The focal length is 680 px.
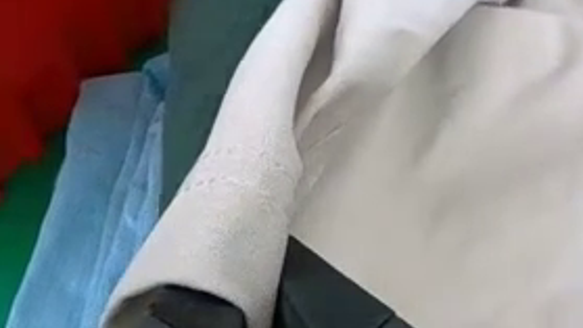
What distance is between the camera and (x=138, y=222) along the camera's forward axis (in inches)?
11.36

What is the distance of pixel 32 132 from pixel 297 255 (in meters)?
0.249

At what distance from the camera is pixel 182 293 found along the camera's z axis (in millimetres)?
79

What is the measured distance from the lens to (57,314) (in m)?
0.276

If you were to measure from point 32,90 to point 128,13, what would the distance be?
6.3cm

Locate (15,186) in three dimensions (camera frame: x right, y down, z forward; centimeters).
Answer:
(-14.0, 1.2, 32.7)

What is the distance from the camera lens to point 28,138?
1.015 ft

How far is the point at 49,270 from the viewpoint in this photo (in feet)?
0.930

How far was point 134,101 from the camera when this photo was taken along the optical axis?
12.58 inches

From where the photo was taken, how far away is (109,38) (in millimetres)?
318

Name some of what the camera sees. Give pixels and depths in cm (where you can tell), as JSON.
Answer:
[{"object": "light blue garment", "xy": [86, 230], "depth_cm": 29.0}, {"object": "dark green garment", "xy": [220, 9]}]

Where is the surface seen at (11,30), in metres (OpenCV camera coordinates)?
(-0.106, -0.051, 0.241)

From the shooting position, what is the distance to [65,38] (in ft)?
0.922
